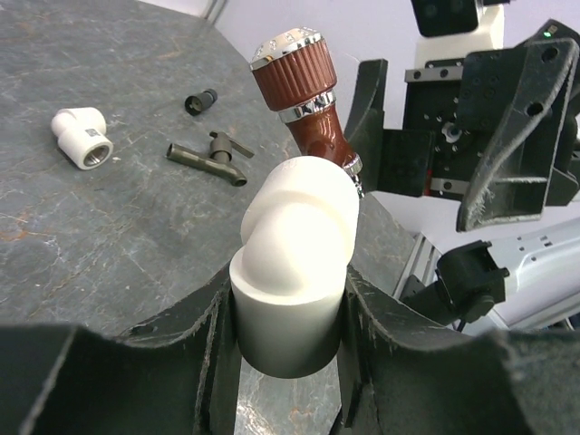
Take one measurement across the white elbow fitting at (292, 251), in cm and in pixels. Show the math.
Actual span ≈ 7.3 cm
Edges: (273, 376), (307, 156)
Span in the image = √((307 - 273)² + (376 - 156)²) = 223 px
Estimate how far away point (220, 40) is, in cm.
79.3
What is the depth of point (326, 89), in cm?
16.6
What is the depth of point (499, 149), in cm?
18.3
